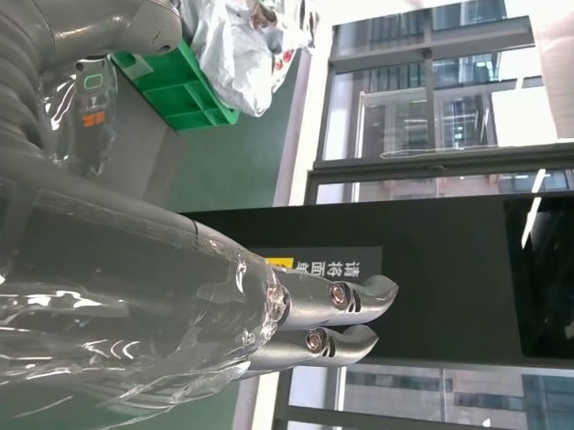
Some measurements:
### Looking at this photo, is point <478, 322> farther from the camera than point <264, 231>? Answer yes or no.
No

### What's the distance from my viewpoint to point <335, 275>?
About 33.5 centimetres

### Find the depth of point <474, 274>.
About 29.6 centimetres

### Is point <276, 222> nearer to the point the photo was taken from than point <552, 343>? Answer yes or no.
No

### i need the depth for point <218, 39>
About 44.8 centimetres

